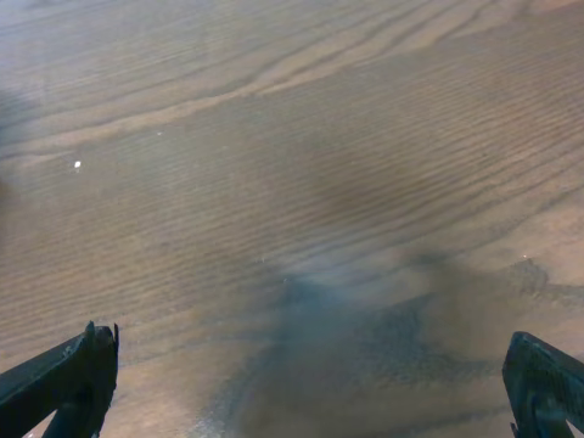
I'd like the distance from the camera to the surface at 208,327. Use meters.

about 0.206 m

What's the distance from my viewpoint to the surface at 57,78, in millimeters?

about 346 mm

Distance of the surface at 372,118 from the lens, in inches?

about 10.4 in

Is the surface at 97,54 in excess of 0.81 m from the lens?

no

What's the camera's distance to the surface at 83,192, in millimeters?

about 270 mm

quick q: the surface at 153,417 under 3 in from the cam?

no

